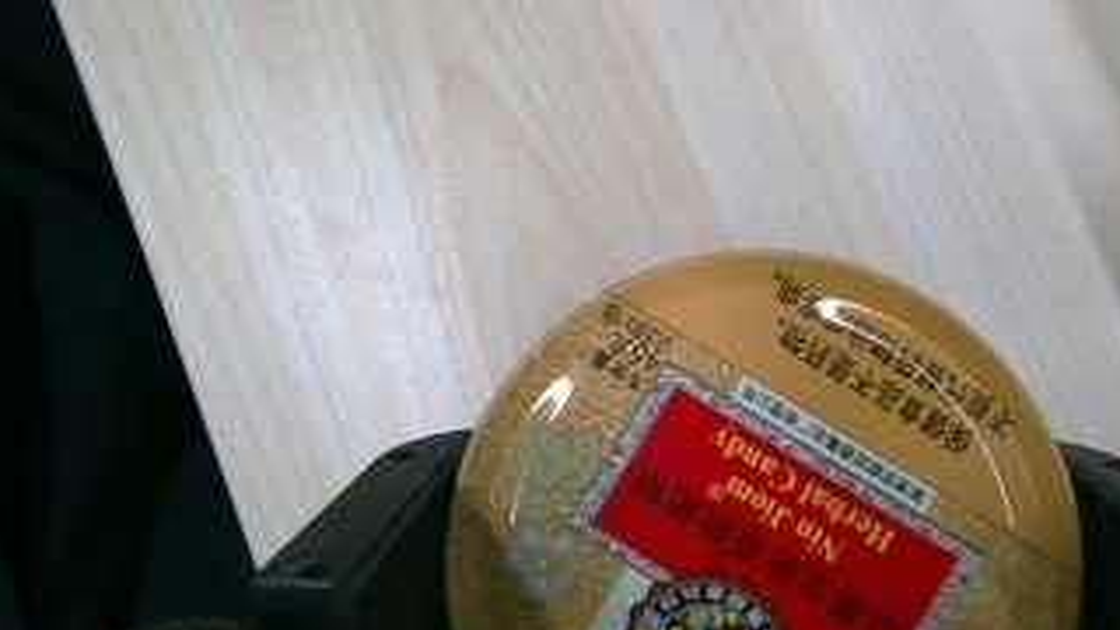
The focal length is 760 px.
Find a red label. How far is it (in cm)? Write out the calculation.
Pixel: (719, 505)
Opposite edges: (634, 453), (916, 628)
Size in the image = √((916 - 634)² + (628 - 453)²) = 332 px
True size ≈ 3.4 cm
Distance = focal length × true size / size in the image = 760 × 3.4 / 332 = 7.8 cm
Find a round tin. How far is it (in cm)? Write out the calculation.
Pixel: (761, 568)
Opposite edges: (449, 544), (1076, 544)
Size in the image = 1076 - 449 = 627 px
True size ≈ 6.6 cm
Distance = focal length × true size / size in the image = 760 × 6.6 / 627 = 8.0 cm
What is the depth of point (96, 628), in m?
0.206
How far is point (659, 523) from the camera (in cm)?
8.0
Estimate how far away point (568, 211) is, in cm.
14.4
